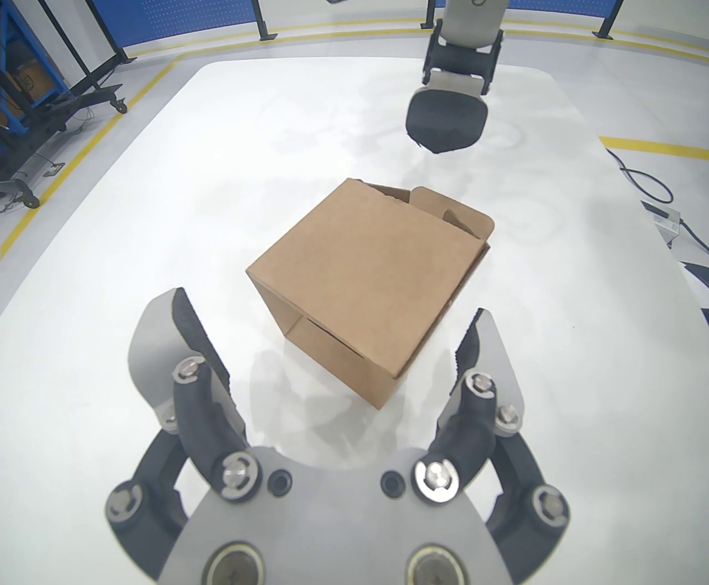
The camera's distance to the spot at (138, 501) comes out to 60 mm.
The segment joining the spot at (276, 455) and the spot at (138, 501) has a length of 37 mm.
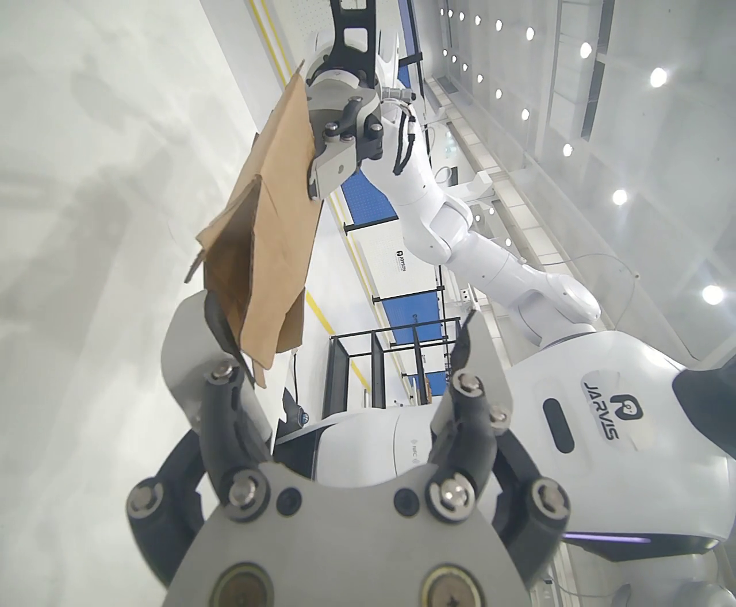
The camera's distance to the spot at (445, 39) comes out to 5096 mm.
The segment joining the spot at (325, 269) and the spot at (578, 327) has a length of 2360 mm.
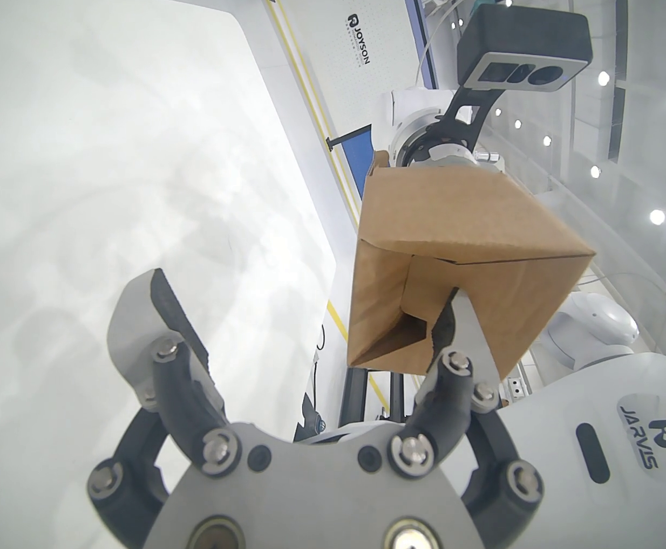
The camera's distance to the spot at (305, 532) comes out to 44 mm.
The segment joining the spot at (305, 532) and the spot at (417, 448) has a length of 28 mm.
